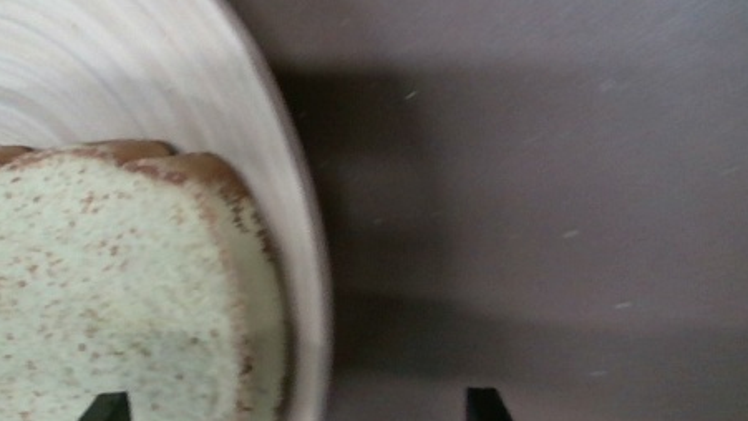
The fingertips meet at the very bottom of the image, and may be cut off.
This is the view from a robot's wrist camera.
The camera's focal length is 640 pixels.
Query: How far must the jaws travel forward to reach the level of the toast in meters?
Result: 0.048 metres
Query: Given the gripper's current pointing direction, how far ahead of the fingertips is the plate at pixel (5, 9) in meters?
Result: 0.072 metres
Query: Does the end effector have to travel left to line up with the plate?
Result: Yes
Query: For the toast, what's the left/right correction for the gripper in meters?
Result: Left by 0.065 metres
